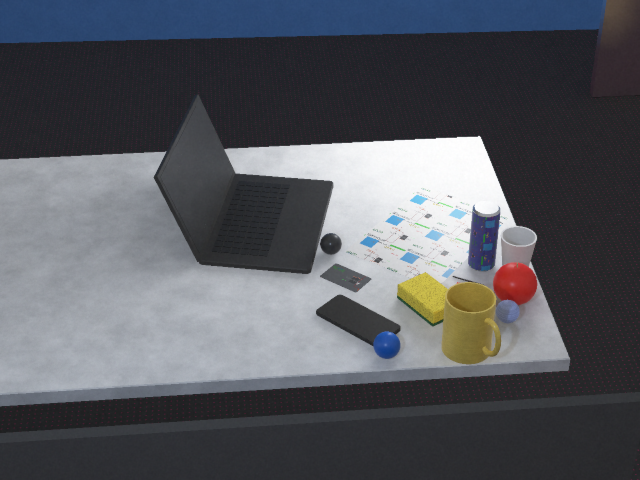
What's the range from the camera to the can located at (484,236)?
A) 4.76 m
B) 2.20 m

B)

What's the range from the camera to the ball located at (330,243)?
A) 8.76 m
B) 2.28 m
C) 4.47 m
D) 17.20 m

B)

What's the range from the camera to the card located at (345,277)?
A) 19.97 m
B) 2.24 m
C) 4.65 m
D) 9.63 m

B)

What's the range from the camera to the mug located at (469,328)?
A) 1.99 m
B) 3.32 m

A)

What's the range from the camera to the point at (179,188)?
A) 2.25 m
B) 3.64 m
C) 1.39 m
D) 5.87 m

A)

What's the range from the camera to the point at (406,205)?
A) 2.45 m
B) 3.81 m

A)

